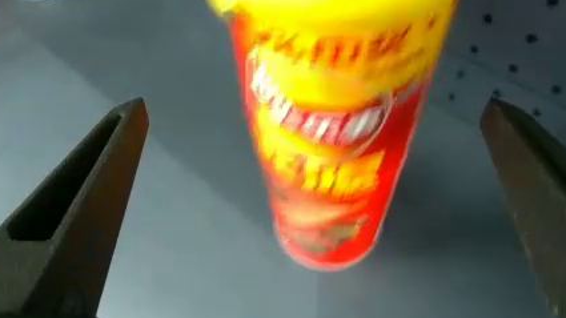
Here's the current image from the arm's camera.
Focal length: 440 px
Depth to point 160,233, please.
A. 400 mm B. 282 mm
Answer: B
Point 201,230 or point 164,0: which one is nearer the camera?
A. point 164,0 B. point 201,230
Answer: B
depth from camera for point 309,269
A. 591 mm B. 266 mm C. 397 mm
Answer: B
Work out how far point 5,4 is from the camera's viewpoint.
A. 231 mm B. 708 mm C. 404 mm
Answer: C
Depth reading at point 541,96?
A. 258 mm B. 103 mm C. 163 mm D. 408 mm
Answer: A
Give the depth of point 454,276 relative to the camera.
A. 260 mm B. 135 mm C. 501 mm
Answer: A
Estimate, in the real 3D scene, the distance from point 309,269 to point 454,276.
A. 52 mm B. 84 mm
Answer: B
